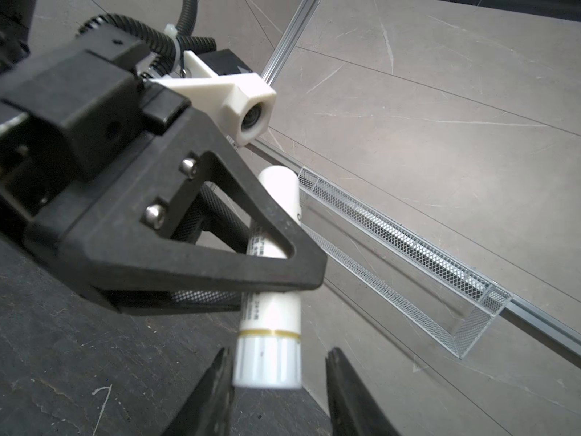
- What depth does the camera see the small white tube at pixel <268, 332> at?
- about 0.088 metres
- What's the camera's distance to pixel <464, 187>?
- about 0.550 metres
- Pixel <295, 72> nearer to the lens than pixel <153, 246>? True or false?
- false
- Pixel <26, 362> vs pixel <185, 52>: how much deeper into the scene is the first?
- about 0.158 metres
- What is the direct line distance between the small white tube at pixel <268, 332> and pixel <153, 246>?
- about 0.048 metres
